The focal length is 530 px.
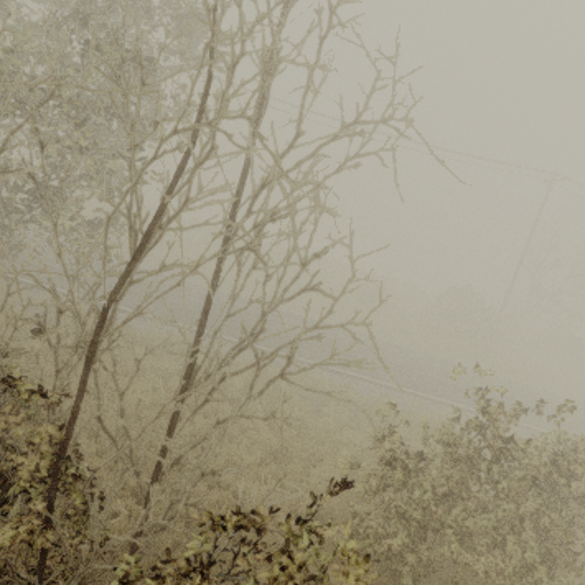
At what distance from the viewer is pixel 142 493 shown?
6.89 meters

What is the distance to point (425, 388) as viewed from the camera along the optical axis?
2241cm

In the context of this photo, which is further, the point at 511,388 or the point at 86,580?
the point at 511,388

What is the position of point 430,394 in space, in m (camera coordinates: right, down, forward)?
(5.94, 4.41, 21.86)

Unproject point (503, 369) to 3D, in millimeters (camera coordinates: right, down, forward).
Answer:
(12795, 4753, 30808)

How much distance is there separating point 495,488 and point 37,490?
7944 mm

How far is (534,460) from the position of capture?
8976 mm

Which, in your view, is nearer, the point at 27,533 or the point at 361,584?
the point at 361,584

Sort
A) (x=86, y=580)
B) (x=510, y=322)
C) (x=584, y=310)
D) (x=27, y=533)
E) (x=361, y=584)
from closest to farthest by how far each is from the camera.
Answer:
(x=361, y=584) < (x=27, y=533) < (x=86, y=580) < (x=510, y=322) < (x=584, y=310)

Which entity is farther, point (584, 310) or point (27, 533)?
point (584, 310)

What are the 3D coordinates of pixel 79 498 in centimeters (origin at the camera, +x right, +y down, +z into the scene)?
(-216, 213, 543)

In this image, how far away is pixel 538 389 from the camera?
92.7 feet

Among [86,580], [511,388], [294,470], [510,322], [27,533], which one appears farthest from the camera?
[510,322]

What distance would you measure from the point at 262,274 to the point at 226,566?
89.8ft

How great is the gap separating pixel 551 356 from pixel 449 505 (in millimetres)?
32871

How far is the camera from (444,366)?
1048 inches

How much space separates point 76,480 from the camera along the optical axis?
5521mm

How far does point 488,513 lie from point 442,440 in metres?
1.57

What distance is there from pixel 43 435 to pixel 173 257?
28293mm

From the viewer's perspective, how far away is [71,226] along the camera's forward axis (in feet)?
40.1

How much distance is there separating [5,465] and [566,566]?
9.67m

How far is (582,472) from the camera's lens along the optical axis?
8.86 m
